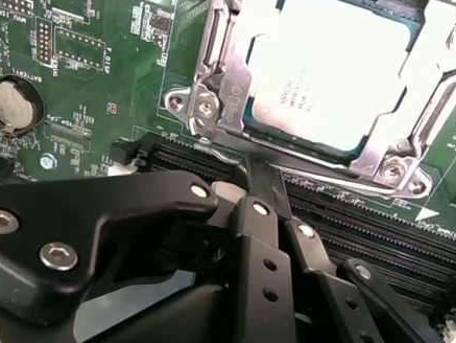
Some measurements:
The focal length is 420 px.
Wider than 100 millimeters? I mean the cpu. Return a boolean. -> false
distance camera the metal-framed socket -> around 141 millimeters
